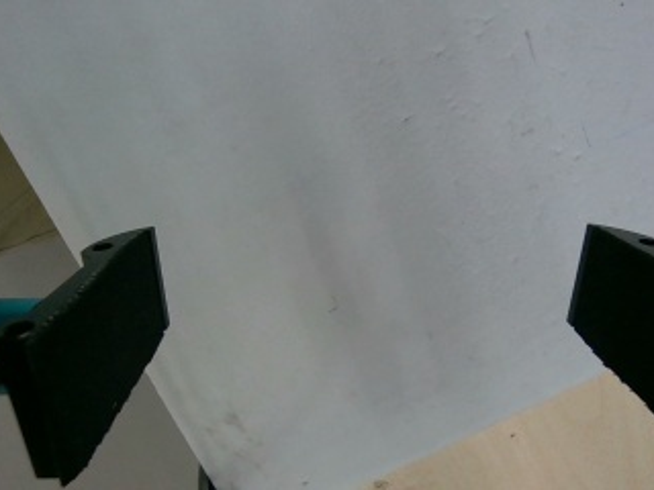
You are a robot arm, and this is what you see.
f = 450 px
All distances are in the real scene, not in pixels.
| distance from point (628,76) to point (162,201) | 23.0 cm |
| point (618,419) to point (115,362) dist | 29.2 cm |
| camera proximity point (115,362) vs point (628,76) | Point (115,362) |
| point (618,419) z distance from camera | 26.4 cm |
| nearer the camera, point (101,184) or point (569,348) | Point (101,184) |
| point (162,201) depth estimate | 20.3 cm |
